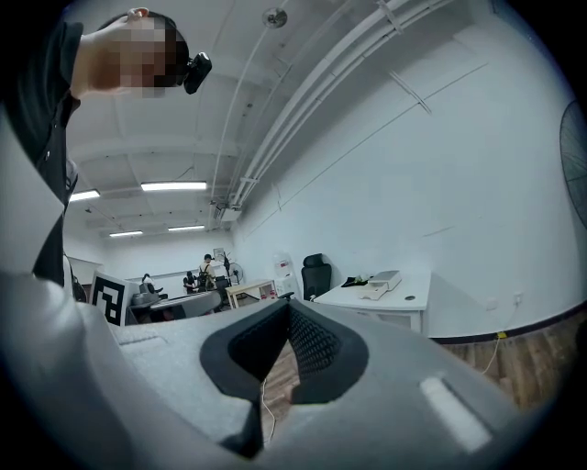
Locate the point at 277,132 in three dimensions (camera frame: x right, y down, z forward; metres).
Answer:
(-0.187, -1.320, 1.568)

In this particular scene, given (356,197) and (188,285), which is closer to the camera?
(356,197)

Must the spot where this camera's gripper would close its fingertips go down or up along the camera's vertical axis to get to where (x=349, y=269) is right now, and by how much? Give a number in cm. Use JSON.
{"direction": "down", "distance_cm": 35.6}

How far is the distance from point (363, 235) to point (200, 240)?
18.682 ft

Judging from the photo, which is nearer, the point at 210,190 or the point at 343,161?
the point at 343,161

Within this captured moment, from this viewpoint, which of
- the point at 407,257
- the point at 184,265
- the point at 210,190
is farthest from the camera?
the point at 184,265

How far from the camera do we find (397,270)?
3.607 feet

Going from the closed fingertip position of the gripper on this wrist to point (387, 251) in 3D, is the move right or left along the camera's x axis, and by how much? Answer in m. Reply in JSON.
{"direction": "right", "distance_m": 0.919}

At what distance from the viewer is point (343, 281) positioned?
160.9cm

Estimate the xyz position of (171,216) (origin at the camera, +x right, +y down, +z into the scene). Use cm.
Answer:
(-403.5, -60.5, 377.4)

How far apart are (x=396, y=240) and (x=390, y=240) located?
0.06 metres

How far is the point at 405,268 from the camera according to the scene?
1.03 m

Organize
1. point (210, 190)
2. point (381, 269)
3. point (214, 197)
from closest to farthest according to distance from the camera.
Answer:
point (381, 269) < point (210, 190) < point (214, 197)

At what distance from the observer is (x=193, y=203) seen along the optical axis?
3.63 metres

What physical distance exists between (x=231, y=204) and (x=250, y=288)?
82.81 inches

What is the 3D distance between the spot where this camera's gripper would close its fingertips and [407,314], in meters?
0.96

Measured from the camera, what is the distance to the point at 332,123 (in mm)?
1443

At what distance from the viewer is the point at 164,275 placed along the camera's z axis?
152.57 inches

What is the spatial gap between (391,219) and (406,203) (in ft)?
0.67

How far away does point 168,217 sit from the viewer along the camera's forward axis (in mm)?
3744

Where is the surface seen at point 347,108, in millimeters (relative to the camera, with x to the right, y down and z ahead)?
(652, -1482, 1247)

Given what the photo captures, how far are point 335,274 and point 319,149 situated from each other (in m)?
1.66

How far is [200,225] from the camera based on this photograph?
4.24 metres

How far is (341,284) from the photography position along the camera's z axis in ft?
4.89

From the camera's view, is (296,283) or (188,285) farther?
(188,285)

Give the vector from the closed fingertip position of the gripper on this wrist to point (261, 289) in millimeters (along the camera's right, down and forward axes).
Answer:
(-802, 1441, 3457)

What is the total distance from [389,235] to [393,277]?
417 millimetres
